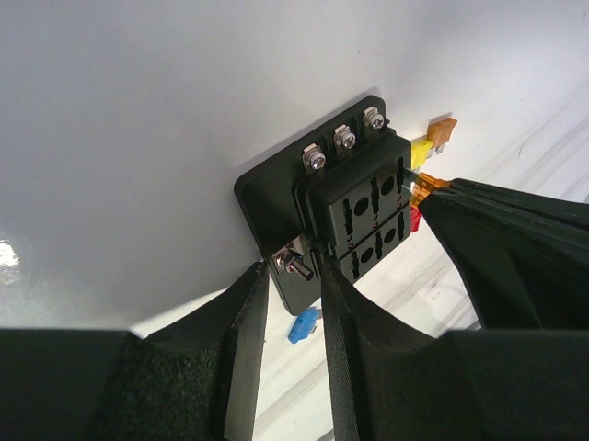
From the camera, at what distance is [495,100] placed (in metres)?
0.208

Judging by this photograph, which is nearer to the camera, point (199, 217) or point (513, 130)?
point (199, 217)

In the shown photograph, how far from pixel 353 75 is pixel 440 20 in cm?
5.0

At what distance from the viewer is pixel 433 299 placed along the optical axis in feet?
1.009

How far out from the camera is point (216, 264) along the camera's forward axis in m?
0.133

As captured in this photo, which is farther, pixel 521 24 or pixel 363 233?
pixel 521 24

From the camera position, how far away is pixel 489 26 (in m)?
0.168

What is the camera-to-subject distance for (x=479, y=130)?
0.696 ft

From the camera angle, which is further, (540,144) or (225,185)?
(540,144)

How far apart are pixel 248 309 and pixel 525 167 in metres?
0.295

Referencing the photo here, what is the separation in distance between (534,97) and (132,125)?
0.258m

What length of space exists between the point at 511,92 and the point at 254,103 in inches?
7.15

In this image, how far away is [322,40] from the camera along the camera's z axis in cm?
11.5

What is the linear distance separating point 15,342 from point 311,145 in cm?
10.6

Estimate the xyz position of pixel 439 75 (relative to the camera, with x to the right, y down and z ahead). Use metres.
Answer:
(0.066, -0.067, 0.163)

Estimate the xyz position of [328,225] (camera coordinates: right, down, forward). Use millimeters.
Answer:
(12, 1, 134)

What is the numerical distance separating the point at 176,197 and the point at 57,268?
0.037m

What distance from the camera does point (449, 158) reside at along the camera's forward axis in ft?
0.675

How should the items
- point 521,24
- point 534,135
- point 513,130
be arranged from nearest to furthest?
point 521,24
point 513,130
point 534,135

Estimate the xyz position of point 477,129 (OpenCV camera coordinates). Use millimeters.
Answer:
(107, -55, 210)

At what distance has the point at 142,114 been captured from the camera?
0.092 meters

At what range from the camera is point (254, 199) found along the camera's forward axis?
0.124 meters

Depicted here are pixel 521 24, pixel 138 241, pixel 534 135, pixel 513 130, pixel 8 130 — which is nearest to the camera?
pixel 8 130
